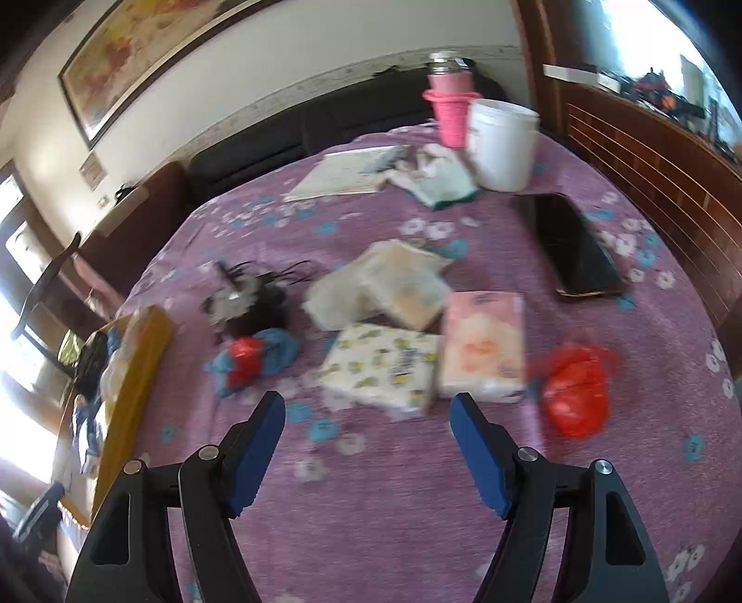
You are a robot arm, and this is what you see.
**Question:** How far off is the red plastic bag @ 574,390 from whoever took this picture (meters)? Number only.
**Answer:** 0.127

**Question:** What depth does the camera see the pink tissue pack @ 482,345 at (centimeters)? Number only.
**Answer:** 16.7

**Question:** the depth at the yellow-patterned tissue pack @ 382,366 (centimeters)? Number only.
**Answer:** 18.1

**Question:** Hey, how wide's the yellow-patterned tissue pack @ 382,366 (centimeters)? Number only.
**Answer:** 7.7

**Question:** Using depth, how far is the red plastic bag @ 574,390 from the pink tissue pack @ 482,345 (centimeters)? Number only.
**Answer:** 6.6

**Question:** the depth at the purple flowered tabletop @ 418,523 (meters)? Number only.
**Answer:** 0.133

